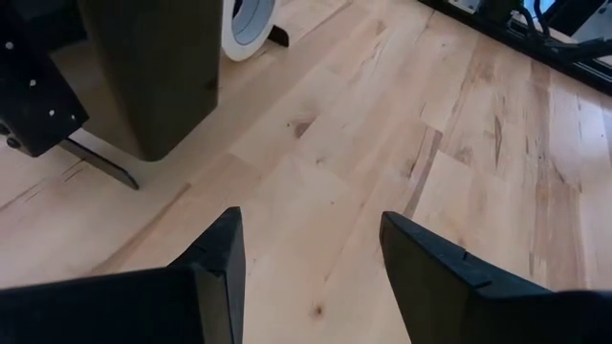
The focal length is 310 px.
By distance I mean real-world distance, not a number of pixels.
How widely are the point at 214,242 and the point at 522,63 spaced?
630 mm

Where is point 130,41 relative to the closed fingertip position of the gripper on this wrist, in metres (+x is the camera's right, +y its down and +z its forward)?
(-0.089, -0.079, 0.027)

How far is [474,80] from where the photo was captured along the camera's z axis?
455 millimetres

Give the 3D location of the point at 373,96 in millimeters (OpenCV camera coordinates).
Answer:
(79, -96, 378)

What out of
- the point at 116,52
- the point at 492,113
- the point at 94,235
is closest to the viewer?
the point at 116,52

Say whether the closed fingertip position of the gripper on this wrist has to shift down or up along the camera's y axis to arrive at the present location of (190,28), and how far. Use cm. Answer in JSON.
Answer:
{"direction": "up", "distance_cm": 10.0}

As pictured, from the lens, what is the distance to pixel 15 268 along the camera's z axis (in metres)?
0.196

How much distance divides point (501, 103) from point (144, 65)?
0.458 metres

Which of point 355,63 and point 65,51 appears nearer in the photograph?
point 65,51

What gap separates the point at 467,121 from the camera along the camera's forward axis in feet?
1.290

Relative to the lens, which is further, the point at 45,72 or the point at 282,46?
the point at 282,46

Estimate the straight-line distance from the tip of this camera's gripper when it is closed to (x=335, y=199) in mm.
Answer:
171

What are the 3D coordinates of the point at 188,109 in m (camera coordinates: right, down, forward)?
(-0.080, -0.045, 0.208)

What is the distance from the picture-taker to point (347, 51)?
16.68 inches

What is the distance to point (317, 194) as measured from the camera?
0.918ft

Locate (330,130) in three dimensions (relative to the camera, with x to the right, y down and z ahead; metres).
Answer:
(0.023, -0.048, 0.329)

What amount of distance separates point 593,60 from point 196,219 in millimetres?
704

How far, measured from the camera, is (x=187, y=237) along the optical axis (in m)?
0.231

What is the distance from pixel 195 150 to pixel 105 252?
0.107 metres

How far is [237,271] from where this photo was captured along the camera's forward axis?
0.211 ft

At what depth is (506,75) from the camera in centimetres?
48.7

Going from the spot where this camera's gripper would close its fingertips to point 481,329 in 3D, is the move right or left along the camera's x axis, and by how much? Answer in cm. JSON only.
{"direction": "right", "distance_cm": 2.1}

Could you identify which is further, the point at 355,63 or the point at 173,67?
the point at 355,63

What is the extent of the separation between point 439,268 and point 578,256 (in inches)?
13.53

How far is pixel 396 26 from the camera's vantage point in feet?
1.635

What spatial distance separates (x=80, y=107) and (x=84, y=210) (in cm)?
7.6

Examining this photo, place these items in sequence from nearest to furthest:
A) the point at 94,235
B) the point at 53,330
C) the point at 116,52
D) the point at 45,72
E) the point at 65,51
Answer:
1. the point at 53,330
2. the point at 116,52
3. the point at 65,51
4. the point at 45,72
5. the point at 94,235
